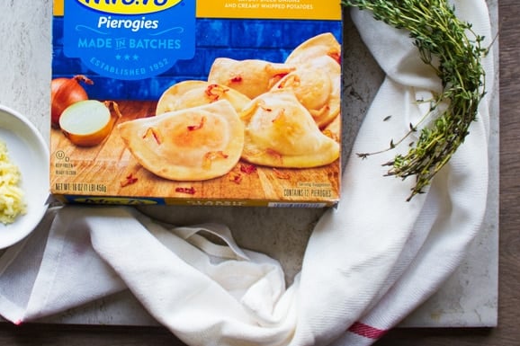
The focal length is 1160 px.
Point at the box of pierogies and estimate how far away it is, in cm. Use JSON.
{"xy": [196, 84], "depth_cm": 74.9}
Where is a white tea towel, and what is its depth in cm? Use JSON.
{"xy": [343, 243], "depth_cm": 76.7}
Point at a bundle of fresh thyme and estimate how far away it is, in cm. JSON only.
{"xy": [440, 55], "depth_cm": 73.7}
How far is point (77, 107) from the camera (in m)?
0.749
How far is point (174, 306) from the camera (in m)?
0.769
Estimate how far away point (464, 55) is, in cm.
73.1
